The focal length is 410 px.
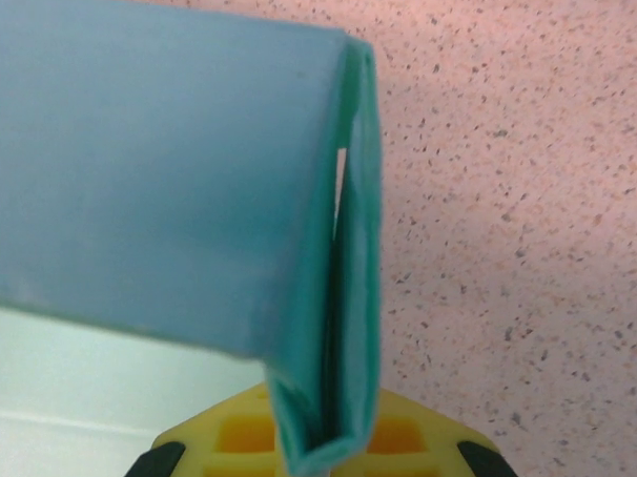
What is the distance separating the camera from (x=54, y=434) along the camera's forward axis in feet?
0.434

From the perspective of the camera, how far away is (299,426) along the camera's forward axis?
0.222ft

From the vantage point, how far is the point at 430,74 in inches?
8.26

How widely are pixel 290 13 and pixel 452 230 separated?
0.463 ft

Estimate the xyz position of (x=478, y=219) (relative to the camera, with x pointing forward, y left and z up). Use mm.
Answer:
(185, -72, 9)

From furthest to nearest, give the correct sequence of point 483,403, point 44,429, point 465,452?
point 483,403
point 44,429
point 465,452

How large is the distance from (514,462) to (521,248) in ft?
0.283

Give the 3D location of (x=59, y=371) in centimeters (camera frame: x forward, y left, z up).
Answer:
(13.6, 8.8, -4.5)

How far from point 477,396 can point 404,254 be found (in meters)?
0.063

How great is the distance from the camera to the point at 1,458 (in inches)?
5.21

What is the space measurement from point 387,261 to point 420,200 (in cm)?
3.3

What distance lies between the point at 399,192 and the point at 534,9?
143 millimetres

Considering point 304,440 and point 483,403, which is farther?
point 483,403

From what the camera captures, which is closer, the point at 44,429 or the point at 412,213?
the point at 44,429

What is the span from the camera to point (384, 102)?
0.663 ft

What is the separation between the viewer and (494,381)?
0.161m

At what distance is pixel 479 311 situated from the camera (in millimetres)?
170

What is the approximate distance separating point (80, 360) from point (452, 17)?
23.9 centimetres

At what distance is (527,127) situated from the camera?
0.203m

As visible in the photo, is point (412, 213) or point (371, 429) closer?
point (371, 429)

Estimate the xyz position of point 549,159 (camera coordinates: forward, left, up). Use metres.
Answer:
(0.198, -0.111, 0.038)

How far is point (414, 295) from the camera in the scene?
0.560 feet

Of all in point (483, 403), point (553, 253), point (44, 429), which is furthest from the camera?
point (553, 253)
